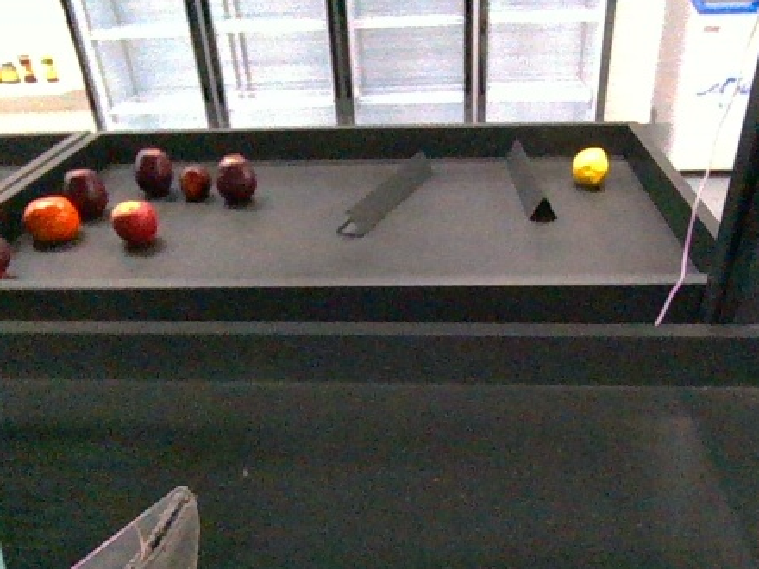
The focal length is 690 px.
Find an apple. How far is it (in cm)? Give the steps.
Location: (133, 218)
Opposite edges: (112, 223), (157, 223)
Apparent size = 157 - 112 = 45 px
True size ≈ 7.1 cm
Distance = focal length · true size / apparent size = 690 · 7.1 / 45 = 108.9 cm
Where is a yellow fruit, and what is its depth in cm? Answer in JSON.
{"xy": [589, 166], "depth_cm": 132.1}
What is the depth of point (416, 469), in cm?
70.1
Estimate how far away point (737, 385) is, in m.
0.815
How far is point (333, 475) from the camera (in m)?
0.695
